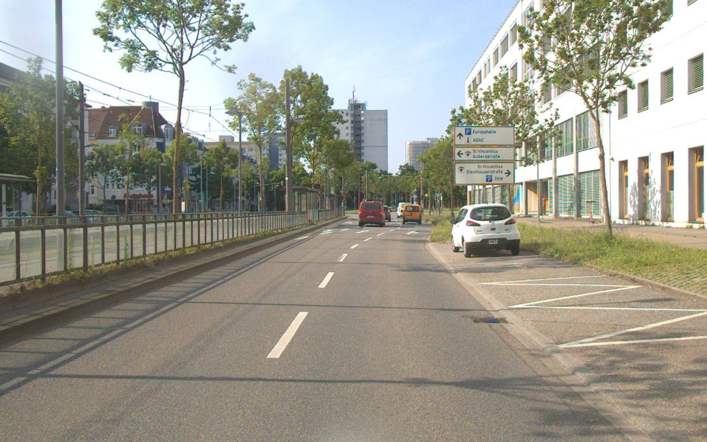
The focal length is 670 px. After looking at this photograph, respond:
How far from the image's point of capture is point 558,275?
1411 centimetres

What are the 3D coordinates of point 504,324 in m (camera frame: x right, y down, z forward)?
(2.05, 1.34, 9.09)

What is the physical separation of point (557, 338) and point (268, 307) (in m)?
4.37

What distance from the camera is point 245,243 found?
23.8 meters

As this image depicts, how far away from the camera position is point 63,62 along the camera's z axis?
35.8 ft

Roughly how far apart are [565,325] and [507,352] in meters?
1.84

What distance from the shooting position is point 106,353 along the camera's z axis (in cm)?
704

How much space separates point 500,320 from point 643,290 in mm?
3233

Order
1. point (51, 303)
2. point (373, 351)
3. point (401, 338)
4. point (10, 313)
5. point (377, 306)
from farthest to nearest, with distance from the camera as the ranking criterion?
point (377, 306) → point (51, 303) → point (10, 313) → point (401, 338) → point (373, 351)

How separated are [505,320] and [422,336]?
6.40 ft

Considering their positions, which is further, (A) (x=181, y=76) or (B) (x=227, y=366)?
(A) (x=181, y=76)

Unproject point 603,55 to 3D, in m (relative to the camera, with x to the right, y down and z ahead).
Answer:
(7.19, -4.53, 19.04)

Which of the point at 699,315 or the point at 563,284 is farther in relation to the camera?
the point at 563,284

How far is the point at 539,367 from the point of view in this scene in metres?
6.59

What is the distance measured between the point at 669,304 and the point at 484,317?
2753mm

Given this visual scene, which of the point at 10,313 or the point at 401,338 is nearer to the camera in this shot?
the point at 401,338

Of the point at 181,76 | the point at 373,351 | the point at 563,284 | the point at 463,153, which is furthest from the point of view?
the point at 463,153

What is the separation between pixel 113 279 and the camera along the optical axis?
1207 centimetres

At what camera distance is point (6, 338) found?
298 inches

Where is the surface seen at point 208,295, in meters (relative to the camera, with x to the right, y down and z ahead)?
(-2.49, 1.22, 11.64)

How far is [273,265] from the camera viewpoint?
17318mm

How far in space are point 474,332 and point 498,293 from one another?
3.83m

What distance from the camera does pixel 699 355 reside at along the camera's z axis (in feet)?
21.7
